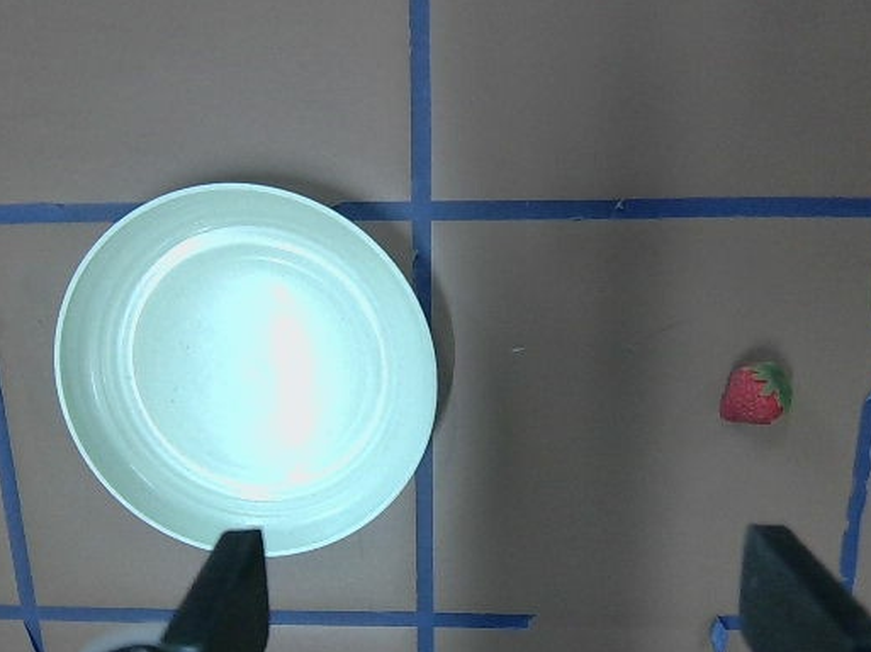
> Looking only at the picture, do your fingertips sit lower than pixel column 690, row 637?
no
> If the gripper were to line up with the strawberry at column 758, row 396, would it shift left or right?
right
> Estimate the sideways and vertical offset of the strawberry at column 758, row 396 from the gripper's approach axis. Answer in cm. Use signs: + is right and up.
(13.7, -2.9)
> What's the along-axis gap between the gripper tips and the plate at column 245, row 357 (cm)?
26.1
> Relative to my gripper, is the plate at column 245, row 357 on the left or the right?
left
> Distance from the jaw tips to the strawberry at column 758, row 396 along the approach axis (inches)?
9.2
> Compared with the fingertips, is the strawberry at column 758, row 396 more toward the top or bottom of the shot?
top
